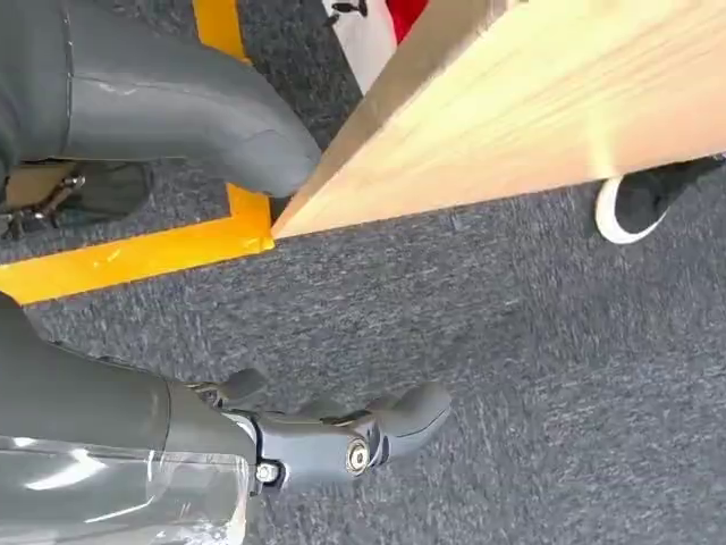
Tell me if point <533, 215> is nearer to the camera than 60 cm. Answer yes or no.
no
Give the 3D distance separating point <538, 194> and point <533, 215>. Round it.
~3 cm
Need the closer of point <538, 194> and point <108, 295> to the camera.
point <108, 295>
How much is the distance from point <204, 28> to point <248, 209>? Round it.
~27 cm
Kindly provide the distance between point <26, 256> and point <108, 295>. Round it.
~12 cm
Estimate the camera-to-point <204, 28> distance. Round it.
~69 cm
